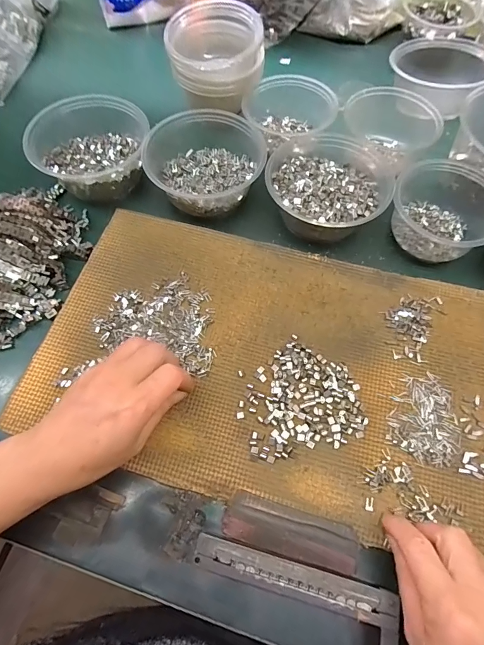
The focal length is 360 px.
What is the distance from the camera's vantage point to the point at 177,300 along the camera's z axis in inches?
14.75

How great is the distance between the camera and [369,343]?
0.362m

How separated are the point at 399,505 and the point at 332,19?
0.704 metres

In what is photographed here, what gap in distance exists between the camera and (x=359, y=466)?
0.311 meters

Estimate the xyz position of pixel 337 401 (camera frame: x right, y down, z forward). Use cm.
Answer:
(8.7, 7.3, 33.3)

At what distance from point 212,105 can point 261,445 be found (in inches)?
17.27

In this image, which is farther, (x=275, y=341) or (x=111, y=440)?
(x=275, y=341)

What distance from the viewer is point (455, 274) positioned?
41.1 cm

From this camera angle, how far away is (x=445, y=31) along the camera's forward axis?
526 millimetres

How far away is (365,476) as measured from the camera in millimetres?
307

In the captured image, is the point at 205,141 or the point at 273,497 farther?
the point at 205,141

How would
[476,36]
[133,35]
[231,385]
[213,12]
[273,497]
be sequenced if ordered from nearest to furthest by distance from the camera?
[273,497] → [231,385] → [213,12] → [476,36] → [133,35]

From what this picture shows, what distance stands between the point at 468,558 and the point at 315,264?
282 mm

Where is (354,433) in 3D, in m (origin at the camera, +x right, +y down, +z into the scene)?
(0.100, 0.099, 0.322)

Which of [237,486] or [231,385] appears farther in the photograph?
[231,385]

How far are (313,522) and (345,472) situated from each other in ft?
0.160

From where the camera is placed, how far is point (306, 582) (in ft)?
0.847

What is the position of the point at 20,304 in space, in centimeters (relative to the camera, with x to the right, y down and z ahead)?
(-22.6, -1.8, 36.9)

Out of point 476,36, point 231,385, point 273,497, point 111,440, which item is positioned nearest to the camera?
point 111,440

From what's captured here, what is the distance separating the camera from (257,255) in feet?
1.327

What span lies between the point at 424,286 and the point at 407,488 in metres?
0.205

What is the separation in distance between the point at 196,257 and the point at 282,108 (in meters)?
0.253

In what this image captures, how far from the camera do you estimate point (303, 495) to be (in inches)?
11.92
